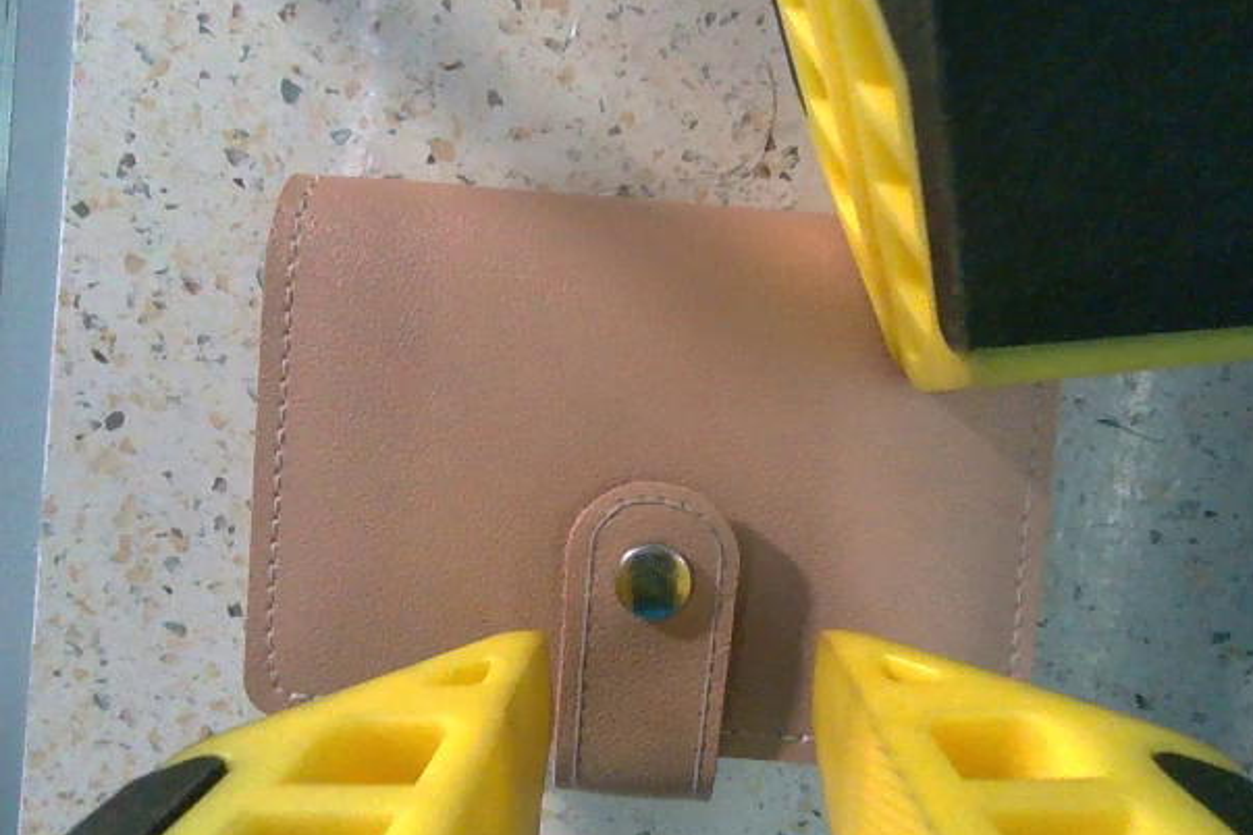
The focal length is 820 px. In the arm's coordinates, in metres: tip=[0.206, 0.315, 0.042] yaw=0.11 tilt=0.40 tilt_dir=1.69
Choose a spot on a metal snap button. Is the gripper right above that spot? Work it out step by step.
Metal snap button: at (653, 580)
Spot straight below the gripper: (680, 644)
Offset right in the picture ≈ -0.003 m
Offset up in the picture ≈ 0.008 m
Picture right, in the arm's axes = (cos(yaw), sin(yaw)) = (cos(0.11), sin(0.11)) = (0.994, 0.110)
Picture up, in the arm's axes = (-sin(yaw), cos(yaw)) = (-0.110, 0.994)
Move = offset right · picture right + offset up · picture up = -0.003 · (0.994, 0.110) + 0.008 · (-0.110, 0.994) = (-0.004, 0.008) m
New position = tip + move = (0.206, 0.315) + (-0.004, 0.008) = (0.202, 0.323) m
Length of the move = √((-0.004)² + 0.008²) = 0.009 m
Lined up (within 0.02 m)? 0.009 < 0.02, so yes
